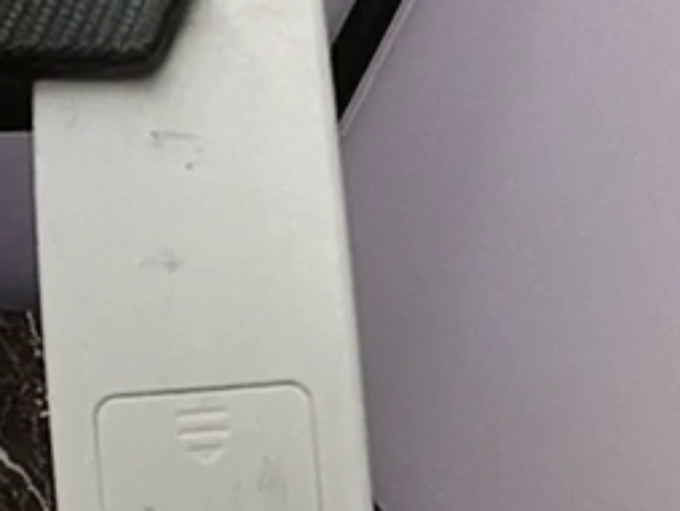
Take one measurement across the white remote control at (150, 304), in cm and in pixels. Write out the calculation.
Physical size ≈ 3.4 cm
Edge pixels: (43, 314), (350, 286)
Size in the image = √((350 − 43)² + (314 − 286)²) = 308 px
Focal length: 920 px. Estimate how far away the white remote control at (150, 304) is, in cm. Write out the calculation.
Depth = focal length × physical size ÷ size in the image = 920 × 3.4 ÷ 308 = 10.2 cm
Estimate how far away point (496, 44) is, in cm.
78.2
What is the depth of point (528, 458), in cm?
70.5
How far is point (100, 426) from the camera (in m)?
0.099
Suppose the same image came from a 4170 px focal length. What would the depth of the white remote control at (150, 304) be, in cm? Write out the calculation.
Depth = focal length × physical size ÷ size in the image = 4170 × 3.4 ÷ 308 = 46.0 cm
